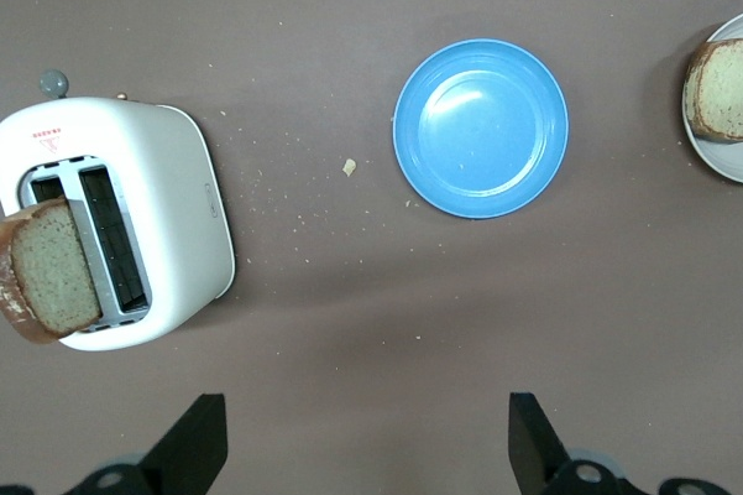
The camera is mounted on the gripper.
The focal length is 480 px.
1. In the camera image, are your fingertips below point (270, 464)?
no
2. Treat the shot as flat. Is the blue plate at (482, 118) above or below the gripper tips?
above
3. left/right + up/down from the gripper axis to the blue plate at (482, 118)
4.1 inches to the right, then 5.8 inches up
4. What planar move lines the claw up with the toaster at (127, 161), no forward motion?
8.6 inches to the left, then 3.6 inches up
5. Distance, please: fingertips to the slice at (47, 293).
13.0 inches
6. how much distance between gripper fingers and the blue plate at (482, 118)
17.4 inches
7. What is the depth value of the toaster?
15.8 inches
